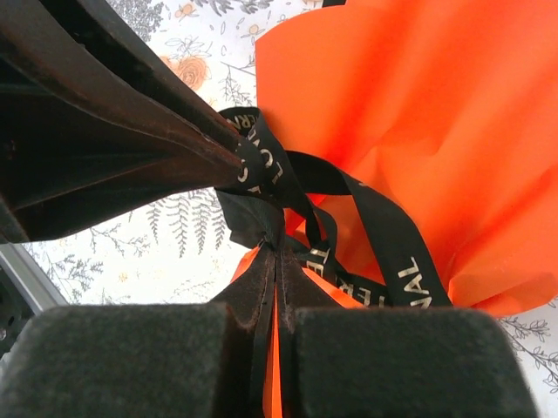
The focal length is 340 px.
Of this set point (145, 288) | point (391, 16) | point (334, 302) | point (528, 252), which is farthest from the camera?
point (145, 288)

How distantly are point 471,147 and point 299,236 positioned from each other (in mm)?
99

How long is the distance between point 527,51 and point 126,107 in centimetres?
18.8

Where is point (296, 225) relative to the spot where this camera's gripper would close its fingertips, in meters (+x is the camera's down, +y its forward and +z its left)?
(-0.009, 0.048, -0.011)

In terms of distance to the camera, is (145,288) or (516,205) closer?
(516,205)

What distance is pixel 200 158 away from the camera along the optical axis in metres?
0.124

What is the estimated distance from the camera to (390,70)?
0.205 m

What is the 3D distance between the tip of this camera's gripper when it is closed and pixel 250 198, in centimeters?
2.8

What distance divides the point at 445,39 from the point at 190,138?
0.164m

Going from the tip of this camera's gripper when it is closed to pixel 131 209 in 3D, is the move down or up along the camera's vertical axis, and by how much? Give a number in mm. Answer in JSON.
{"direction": "up", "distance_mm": 18}

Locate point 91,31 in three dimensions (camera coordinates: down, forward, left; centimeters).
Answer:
(-4.9, 9.4, 5.2)

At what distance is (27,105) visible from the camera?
8.4cm

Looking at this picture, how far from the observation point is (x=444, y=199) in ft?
0.557

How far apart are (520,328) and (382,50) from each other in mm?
183

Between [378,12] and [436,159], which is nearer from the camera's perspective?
[436,159]

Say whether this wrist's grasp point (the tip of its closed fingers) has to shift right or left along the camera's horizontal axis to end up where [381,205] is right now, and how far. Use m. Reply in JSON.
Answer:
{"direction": "right", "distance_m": 0.052}

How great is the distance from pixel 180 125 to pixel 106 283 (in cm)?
27.5

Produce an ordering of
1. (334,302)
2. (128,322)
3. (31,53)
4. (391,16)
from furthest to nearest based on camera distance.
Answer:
(391,16) → (334,302) → (31,53) → (128,322)

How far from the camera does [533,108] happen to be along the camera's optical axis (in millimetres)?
161

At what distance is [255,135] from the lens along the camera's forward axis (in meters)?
0.193

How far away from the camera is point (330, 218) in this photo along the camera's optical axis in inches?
6.95

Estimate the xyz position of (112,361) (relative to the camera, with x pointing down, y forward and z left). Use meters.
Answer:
(0.014, 0.031, 0.016)

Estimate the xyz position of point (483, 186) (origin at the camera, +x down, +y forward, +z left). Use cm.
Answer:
(-1.0, 16.6, -9.9)

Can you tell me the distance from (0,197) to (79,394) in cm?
8.4

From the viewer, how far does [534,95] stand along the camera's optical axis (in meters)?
0.162

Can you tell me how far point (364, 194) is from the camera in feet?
0.566

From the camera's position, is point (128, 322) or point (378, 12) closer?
point (128, 322)
